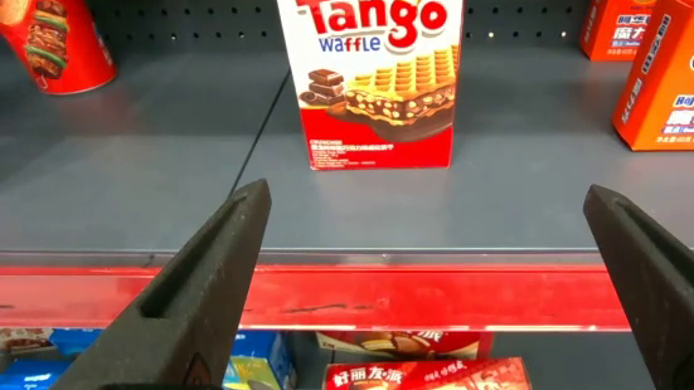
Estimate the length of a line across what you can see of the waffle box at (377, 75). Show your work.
Actual size ≈ 10.1 cm
Opposite edges: (292, 75), (457, 75)
Size in the image = 457 - 292 = 165 px
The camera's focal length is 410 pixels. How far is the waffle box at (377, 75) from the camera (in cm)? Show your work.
Depth = focal length · actual size / size in the image = 410 · 10.1 / 165 = 25.1 cm
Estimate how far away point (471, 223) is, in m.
0.25
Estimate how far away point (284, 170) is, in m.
0.29
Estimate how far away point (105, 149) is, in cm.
31.9
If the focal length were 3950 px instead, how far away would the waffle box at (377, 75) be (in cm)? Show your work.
Depth = focal length · actual size / size in the image = 3950 · 10.1 / 165 = 241.8 cm
